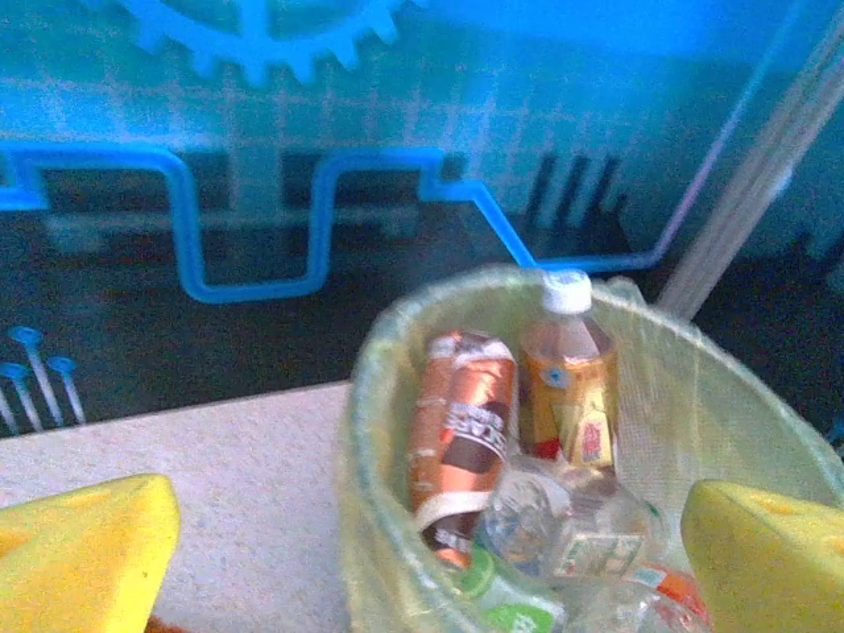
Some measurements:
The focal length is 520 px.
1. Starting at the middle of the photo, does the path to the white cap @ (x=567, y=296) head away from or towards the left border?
Away from.
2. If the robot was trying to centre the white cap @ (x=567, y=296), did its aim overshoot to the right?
No.
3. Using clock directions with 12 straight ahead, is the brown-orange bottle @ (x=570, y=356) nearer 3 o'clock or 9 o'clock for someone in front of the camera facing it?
9 o'clock.
